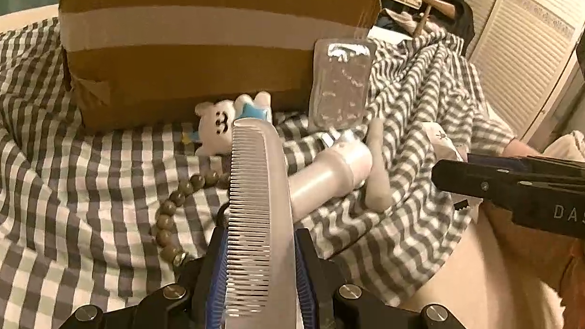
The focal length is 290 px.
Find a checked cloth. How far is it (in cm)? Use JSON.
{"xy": [9, 170], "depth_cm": 16.4}
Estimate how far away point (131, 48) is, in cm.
18.2
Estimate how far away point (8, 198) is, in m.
0.161
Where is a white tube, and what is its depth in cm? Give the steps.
Location: (333, 170)
Endpoints: (316, 157), (338, 197)
Span in the image = √((338 - 316)² + (197 - 157)²) = 46 px
Physical span ≈ 3.7 cm
Depth = focal length × physical span / span in the image = 290 × 3.7 / 46 = 23.3 cm
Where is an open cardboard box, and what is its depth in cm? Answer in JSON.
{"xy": [204, 27], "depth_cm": 19.1}
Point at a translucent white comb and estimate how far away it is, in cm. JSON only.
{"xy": [259, 217], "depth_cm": 12.1}
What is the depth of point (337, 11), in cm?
21.7
